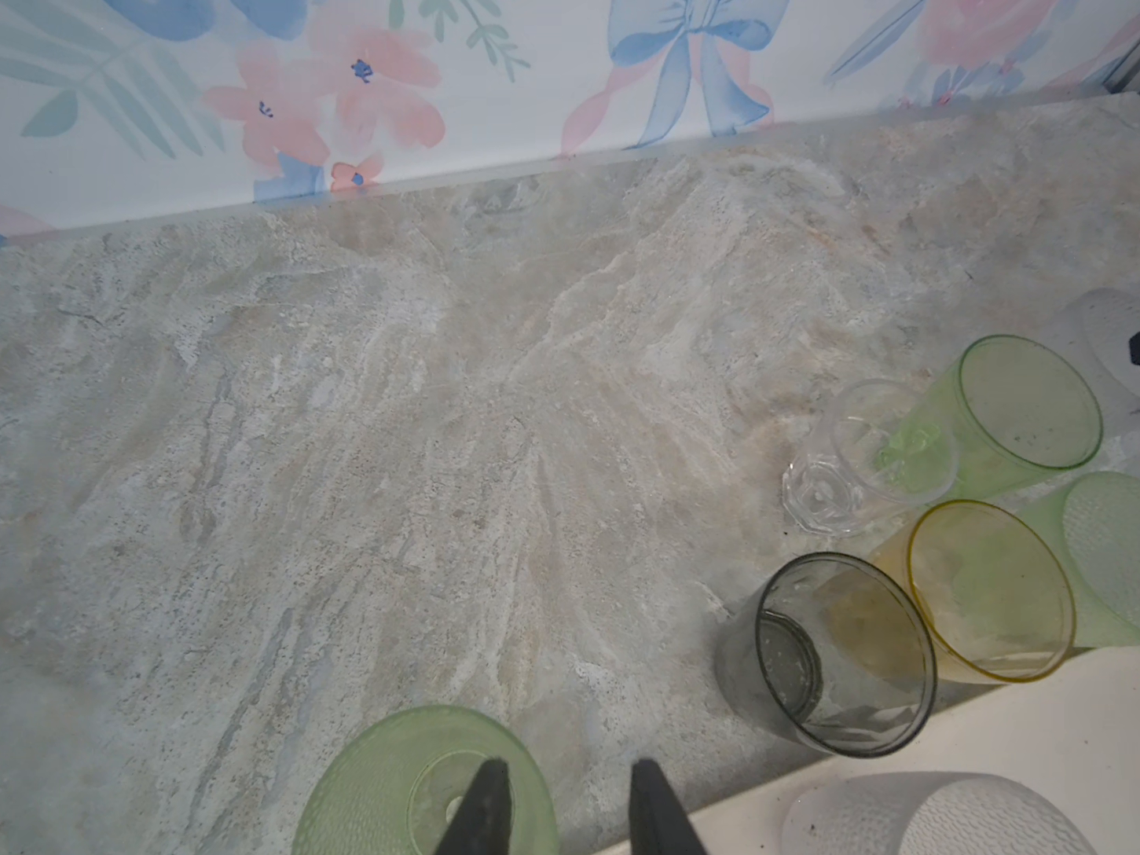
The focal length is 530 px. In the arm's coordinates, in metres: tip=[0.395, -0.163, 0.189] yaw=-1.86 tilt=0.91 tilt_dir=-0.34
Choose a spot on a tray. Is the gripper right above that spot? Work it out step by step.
Tray: pixel (1123, 738)
Spot straight below the gripper: (545, 766)
Gap right in the image ≈ 0.309 m
Gap up in the image ≈ 0.011 m
Image right, in the arm's axes = (cos(yaw), sin(yaw)) = (cos(-1.86), sin(-1.86)) = (-0.285, -0.958)
Image up, in the arm's axes = (-sin(yaw), cos(yaw)) = (0.958, -0.285)
Move = gap right · image right + gap up · image up = 0.309 · (-0.285, -0.958) + 0.011 · (0.958, -0.285) = (-0.078, -0.299) m
New position = tip + move = (0.395, -0.163) + (-0.078, -0.299) = (0.317, -0.462) m
Distance to move = √((-0.078)² + (-0.299)²) = 0.309 m
Lined up (within 0.02 m)? 0.309 ≥ 0.02, so no
